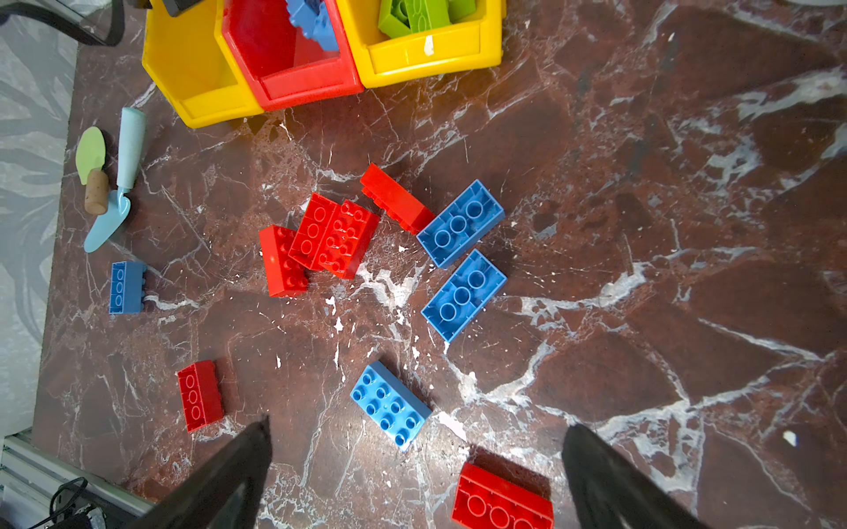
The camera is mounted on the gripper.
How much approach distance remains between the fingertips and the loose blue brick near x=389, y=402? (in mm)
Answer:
Close to 110 millimeters.
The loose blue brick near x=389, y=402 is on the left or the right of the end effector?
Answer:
Left, that's it.
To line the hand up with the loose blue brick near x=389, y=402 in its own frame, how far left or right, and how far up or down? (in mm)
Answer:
Go 21 millimeters left and 116 millimeters down.
